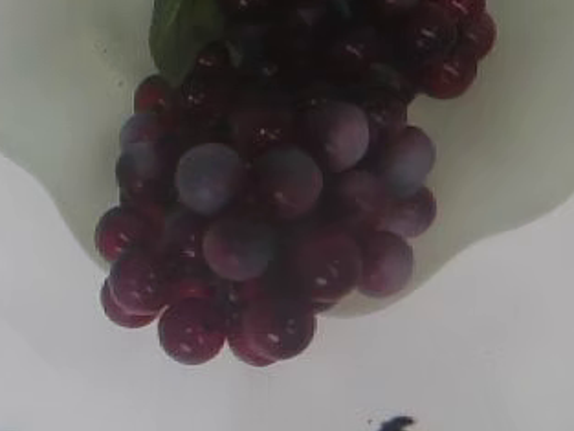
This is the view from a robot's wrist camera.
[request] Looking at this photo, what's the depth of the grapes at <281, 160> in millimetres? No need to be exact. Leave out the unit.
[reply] 228
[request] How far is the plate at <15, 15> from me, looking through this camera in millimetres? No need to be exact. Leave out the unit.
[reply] 282
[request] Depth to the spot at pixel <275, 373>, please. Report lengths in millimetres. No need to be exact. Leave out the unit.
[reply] 333
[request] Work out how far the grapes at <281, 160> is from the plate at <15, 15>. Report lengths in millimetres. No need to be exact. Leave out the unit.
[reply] 112
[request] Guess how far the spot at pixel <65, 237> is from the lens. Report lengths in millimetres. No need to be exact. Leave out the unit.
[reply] 325
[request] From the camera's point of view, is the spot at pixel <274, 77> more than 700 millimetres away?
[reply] no
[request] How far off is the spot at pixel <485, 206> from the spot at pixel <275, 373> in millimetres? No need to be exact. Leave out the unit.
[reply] 98
